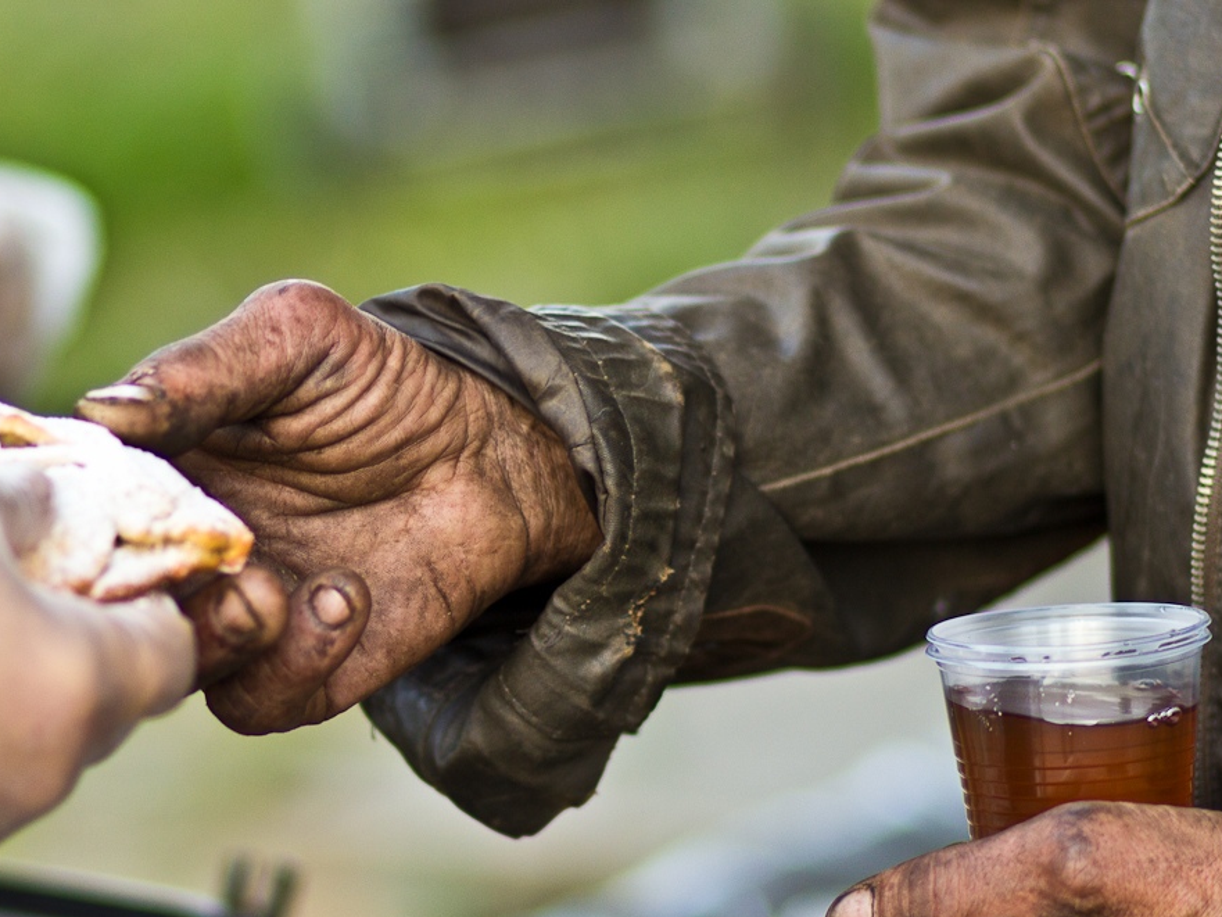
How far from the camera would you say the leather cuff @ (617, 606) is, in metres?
0.654 meters
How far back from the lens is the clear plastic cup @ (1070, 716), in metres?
0.587 meters
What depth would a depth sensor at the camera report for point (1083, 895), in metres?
0.569 meters
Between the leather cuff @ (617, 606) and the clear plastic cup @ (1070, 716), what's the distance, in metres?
0.129 meters
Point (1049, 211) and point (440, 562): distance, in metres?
0.229 meters
